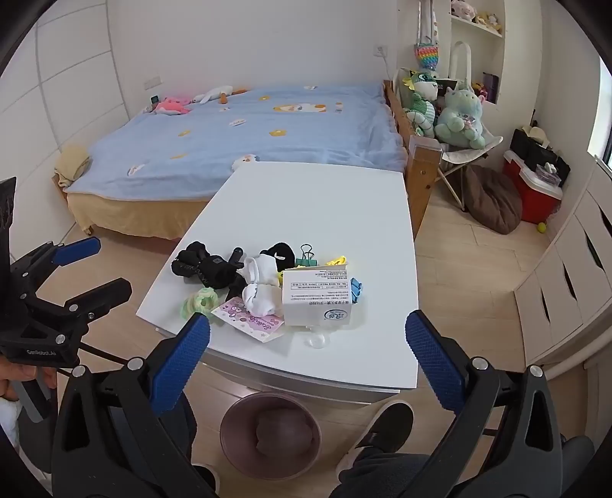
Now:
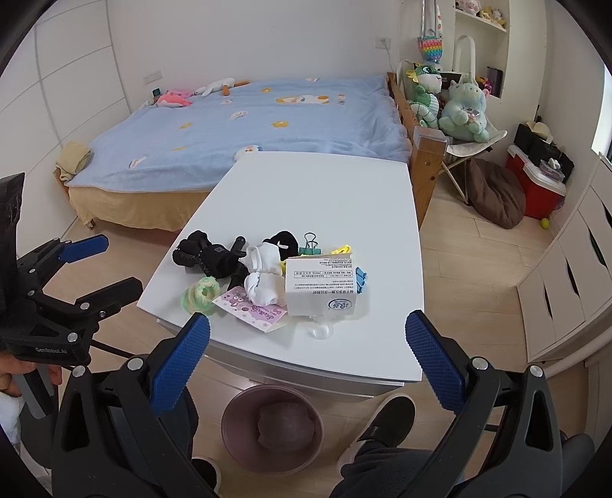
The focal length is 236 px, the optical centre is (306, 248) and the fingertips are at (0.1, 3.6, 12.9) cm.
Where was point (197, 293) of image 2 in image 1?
[196, 303]
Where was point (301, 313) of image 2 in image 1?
[297, 323]
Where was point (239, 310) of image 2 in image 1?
[237, 321]
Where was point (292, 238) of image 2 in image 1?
[289, 249]
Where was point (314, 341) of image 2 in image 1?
[311, 350]
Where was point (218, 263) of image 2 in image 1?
[217, 274]
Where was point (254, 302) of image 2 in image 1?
[252, 313]
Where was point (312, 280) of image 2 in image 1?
[308, 292]
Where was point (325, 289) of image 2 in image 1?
[321, 300]
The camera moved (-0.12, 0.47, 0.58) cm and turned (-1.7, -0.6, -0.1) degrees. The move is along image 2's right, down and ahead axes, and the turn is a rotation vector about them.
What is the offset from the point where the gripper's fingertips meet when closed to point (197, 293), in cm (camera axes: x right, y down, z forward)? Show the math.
In image 1: (196, 303)
Lens distortion: too large to triangulate
Depth ≈ 22.8 cm
Right of the camera ≈ -11.4 cm
Down from the camera ≈ 4.8 cm
Offset = (right, down, depth) - fingertips = (-11.4, 4.8, 22.8) - (0.1, 3.6, 12.9) = (-11.5, 1.2, 9.9) cm
Between the fingers? no
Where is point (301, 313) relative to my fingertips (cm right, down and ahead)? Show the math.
In image 1: (297, 323)
Lens distortion: small
Without the rotation = (297, 323) rotated by (1.7, 0.6, 0.1) degrees = (299, 315)
Parallax in x = 299 - 301 = -2 px, too small to triangulate
Depth ≈ 22.0 cm
Right of the camera = (x - centre x) × depth / focal length = (301 - 306) × 22.0 / 236 = -0.5 cm
Down from the camera = (y - centre y) × depth / focal length = (313 - 248) × 22.0 / 236 = 6.1 cm
Offset = (right, down, depth) - fingertips = (-0.5, 6.1, 22.0) - (0.1, 3.6, 12.9) = (-0.6, 2.5, 9.1) cm
Between the fingers? no
